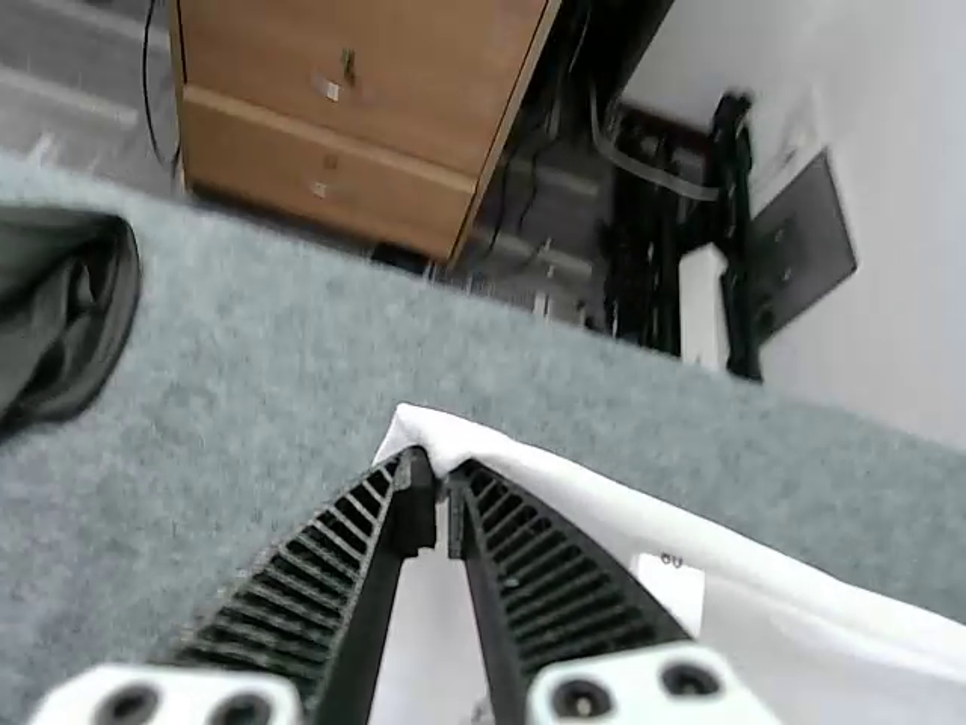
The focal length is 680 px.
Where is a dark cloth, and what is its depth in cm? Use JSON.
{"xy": [59, 317], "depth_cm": 31.1}
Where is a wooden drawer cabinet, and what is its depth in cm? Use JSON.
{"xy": [349, 107], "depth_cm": 103.7}
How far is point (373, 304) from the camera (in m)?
0.376
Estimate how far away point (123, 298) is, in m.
0.331
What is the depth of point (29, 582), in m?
0.273
